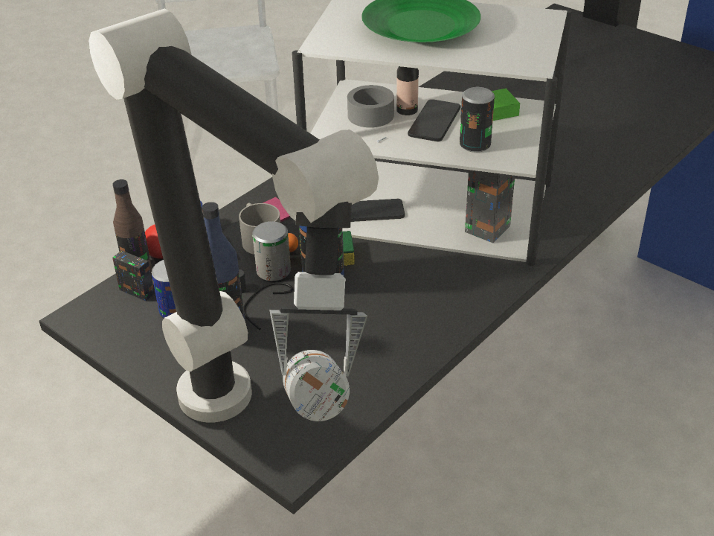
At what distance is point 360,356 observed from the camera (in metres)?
1.921

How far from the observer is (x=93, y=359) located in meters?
1.932

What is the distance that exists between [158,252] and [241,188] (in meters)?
1.724

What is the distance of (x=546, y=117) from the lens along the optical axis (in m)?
1.900

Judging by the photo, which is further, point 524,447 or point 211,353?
point 524,447

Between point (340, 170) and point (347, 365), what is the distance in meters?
0.285

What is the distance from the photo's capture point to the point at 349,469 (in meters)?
2.751

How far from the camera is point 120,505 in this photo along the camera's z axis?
267.1 centimetres

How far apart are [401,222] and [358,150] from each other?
34.38 inches

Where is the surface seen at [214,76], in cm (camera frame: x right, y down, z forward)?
(-20.5, -27.5, 141.9)

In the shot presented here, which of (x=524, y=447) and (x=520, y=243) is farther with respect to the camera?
(x=524, y=447)

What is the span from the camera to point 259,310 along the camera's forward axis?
80.11 inches

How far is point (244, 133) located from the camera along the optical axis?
139.3cm

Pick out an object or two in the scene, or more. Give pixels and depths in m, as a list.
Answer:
- bottle [407, 90]: 2.152 m

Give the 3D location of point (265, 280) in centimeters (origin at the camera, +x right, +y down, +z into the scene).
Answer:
(-19.4, 2.6, 210.2)

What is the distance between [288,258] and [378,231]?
0.245 m

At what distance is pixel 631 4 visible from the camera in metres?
3.041

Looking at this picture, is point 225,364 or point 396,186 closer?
point 225,364
